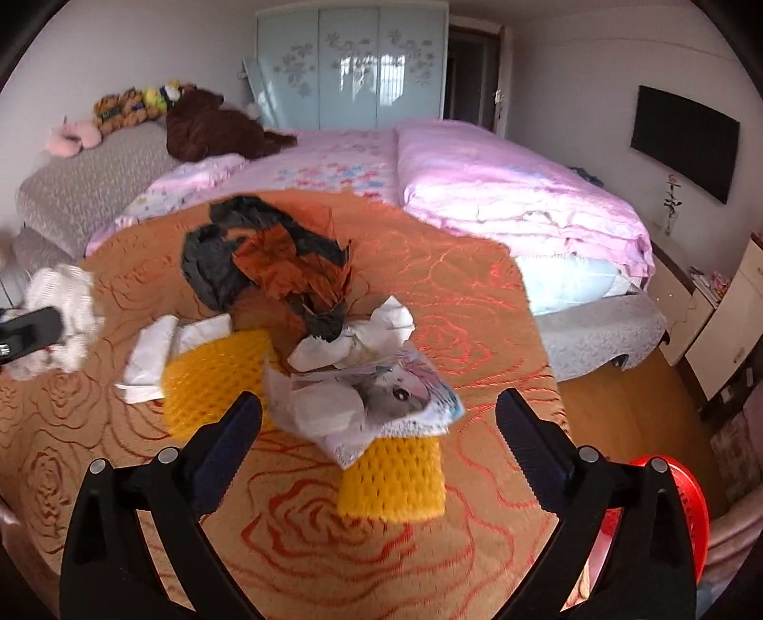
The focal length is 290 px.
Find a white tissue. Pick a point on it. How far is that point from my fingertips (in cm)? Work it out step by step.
Where the fingertips would meet: at (381, 394), depth ≈ 12.9 cm
White tissue: at (364, 341), depth ≈ 16.8 cm
Forward = object depth - fingertip depth = 16.8 - 12.9 = 3.9 cm
Right of the fingertips ≈ -1.0 cm
Down from the fingertips ≈ -2.1 cm
Total distance = √(forward² + right² + down²) = √(3.9² + (-1.0)² + (-2.1)²) = 4.5 cm
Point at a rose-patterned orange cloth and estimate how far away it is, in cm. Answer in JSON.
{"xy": [300, 560], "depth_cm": 9.6}
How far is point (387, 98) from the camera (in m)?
2.772
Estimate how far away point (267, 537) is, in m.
0.102
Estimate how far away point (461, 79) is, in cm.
265.4
